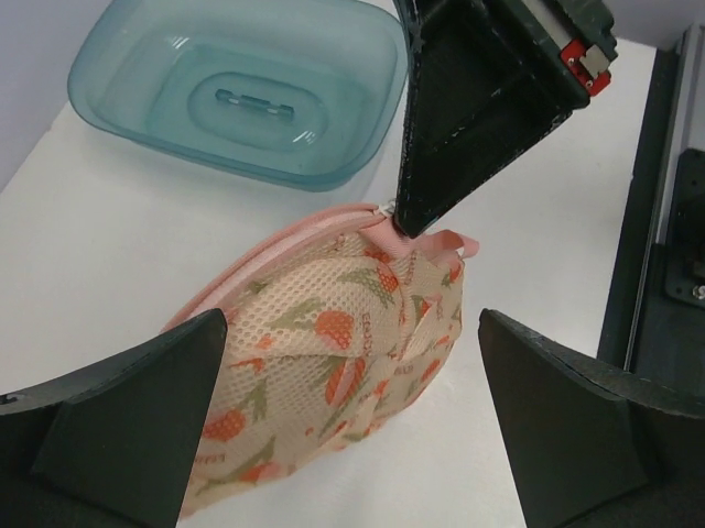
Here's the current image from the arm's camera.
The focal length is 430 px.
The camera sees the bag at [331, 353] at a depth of 17.5 cm.
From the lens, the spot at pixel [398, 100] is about 46.1 cm away.
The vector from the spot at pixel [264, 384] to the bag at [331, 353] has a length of 2.8 cm.
